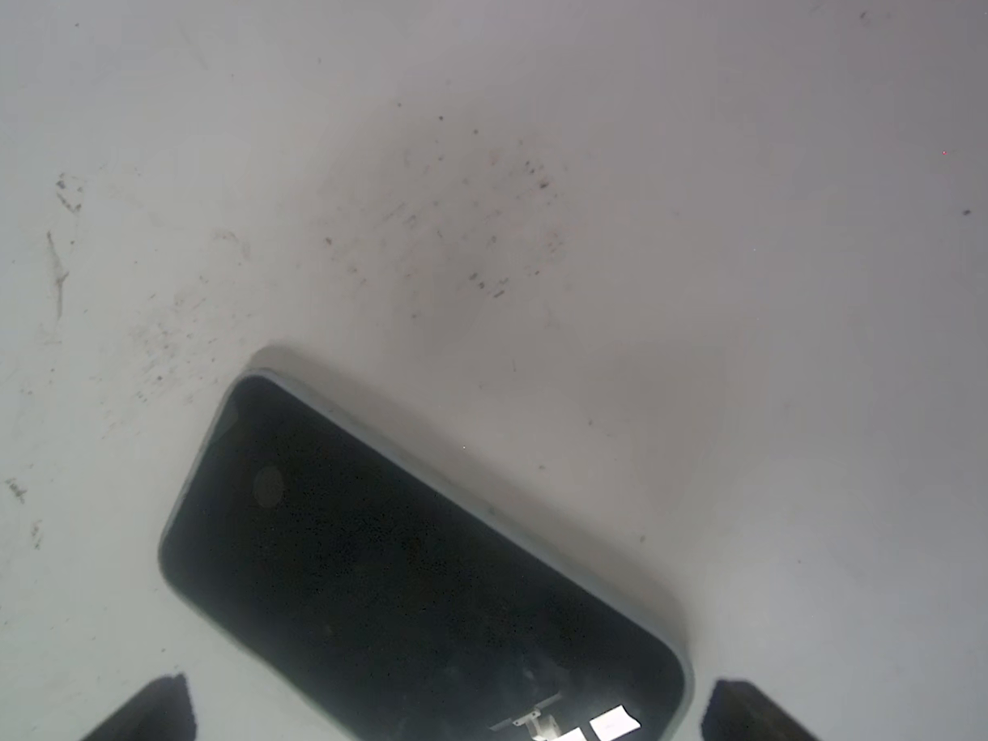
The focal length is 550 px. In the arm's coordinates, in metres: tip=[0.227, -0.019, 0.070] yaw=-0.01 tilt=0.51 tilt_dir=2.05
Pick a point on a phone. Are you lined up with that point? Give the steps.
Phone: pixel (494, 679)
Spot straight below the gripper: (490, 589)
Offset right in the picture ≈ 0.000 m
Offset up in the picture ≈ -0.024 m
Picture right, in the arm's axes = (cos(yaw), sin(yaw)) = (cos(-0.01), sin(-0.01)) = (1.000, -0.010)
Picture up, in the arm's axes = (-sin(yaw), cos(yaw)) = (0.010, 1.000)
Move = offset right × picture right + offset up × picture up = 0.000 × (1.000, -0.010) + (-0.024) × (0.010, 1.000) = (0.000, -0.024) m
Target = tip + move = (0.227, -0.019) + (0.000, -0.024) = (0.227, -0.043) m
Distance to move = √(0.000² + (-0.024)²) = 0.024 m
Lined up (within 0.02 m)? 0.024 ≥ 0.02, so no
